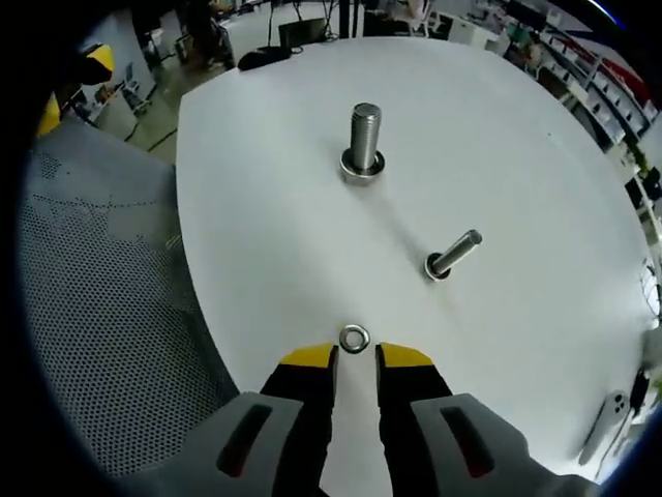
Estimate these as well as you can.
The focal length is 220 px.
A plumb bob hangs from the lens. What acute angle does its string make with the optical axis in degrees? about 22 degrees
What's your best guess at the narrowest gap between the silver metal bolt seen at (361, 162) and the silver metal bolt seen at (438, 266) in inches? about 2.8 inches
